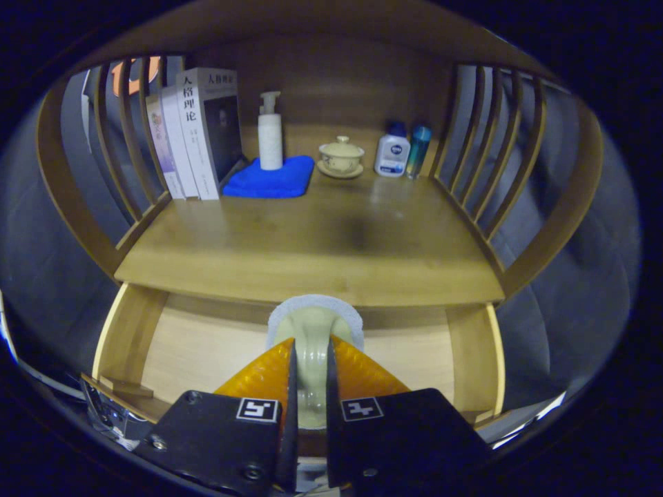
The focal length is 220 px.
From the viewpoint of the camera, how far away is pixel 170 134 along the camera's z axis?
21.8 cm

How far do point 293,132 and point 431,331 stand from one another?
48.0 centimetres

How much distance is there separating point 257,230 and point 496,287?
0.328 m

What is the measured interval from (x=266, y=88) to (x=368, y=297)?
1.440ft

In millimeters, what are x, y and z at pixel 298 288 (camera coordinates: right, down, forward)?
(-32, 45, 214)

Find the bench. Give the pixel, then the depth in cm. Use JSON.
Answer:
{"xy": [308, 241], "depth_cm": 26.4}

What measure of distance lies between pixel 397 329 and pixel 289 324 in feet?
0.708

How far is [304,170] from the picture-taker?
37.6 centimetres

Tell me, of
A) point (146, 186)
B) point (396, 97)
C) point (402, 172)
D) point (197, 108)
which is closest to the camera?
point (197, 108)

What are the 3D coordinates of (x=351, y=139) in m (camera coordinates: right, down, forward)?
(0.045, -0.251, 0.394)

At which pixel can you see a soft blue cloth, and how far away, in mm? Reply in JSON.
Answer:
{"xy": [273, 179], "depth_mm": 341}

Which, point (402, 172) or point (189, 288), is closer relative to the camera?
point (189, 288)

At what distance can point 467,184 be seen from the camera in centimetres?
31.4

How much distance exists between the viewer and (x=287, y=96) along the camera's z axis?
0.316 meters

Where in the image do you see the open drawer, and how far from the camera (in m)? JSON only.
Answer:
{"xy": [197, 344], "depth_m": 0.248}

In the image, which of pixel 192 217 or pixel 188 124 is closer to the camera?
pixel 188 124

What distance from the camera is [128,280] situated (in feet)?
0.617

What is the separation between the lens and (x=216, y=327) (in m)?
0.275

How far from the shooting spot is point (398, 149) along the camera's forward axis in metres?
0.370

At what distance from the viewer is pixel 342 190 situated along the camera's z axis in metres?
0.364
